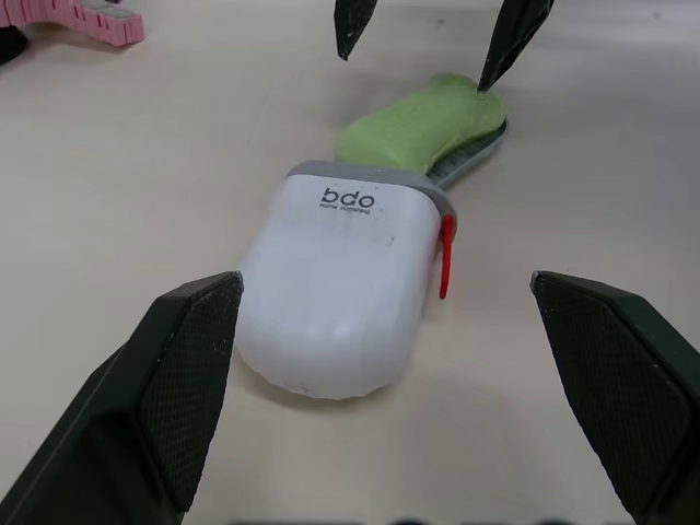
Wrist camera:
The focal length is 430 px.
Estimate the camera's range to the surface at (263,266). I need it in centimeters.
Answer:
15.1 cm
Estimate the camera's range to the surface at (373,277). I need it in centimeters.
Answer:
14.3 cm
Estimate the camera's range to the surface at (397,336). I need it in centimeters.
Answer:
13.7 cm
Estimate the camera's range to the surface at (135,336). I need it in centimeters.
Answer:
6.7 cm
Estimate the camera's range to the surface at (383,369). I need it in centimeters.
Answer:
13.5 cm
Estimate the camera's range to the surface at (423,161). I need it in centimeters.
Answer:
19.7 cm
